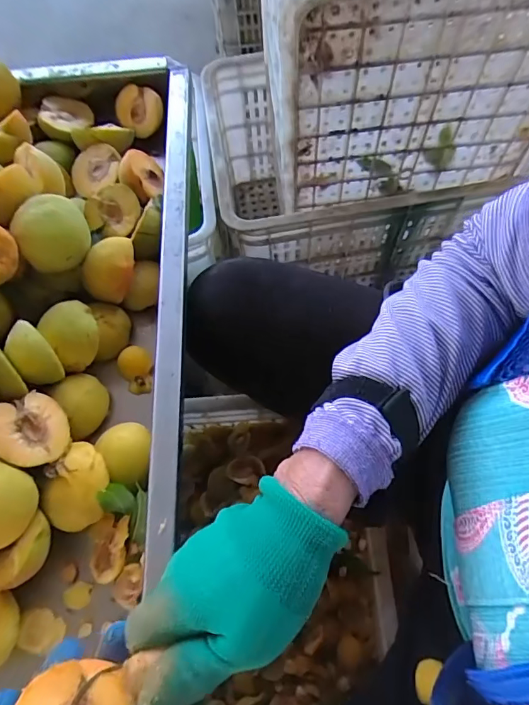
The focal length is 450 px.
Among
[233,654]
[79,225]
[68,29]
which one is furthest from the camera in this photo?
[68,29]

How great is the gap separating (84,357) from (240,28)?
0.795 metres

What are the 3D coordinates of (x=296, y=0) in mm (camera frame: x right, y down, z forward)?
(28, -313, 404)

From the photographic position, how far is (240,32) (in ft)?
2.866

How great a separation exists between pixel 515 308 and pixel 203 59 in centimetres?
134.7

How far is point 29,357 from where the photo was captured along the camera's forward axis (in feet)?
1.157

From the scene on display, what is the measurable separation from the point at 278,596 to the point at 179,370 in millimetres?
193

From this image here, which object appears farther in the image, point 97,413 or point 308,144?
point 308,144

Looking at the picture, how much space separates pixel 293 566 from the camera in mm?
216

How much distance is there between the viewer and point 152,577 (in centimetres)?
29.5

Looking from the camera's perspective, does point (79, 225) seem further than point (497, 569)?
Yes

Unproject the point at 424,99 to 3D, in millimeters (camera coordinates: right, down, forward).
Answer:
(178, -283, 507)

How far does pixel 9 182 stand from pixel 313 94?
0.322m

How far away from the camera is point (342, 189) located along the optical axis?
0.637 m

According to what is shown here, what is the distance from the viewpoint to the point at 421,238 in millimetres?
704

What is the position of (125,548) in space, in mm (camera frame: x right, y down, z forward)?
(-106, 149, 344)

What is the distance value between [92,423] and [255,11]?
830 mm

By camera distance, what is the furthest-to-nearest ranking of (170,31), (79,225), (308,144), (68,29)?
(68,29) > (170,31) > (308,144) > (79,225)

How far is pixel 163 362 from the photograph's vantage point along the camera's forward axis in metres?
0.360

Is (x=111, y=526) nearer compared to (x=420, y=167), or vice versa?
(x=111, y=526)

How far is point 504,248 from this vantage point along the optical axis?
266mm

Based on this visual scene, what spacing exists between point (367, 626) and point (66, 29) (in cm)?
173.8

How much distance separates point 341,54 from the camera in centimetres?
45.5
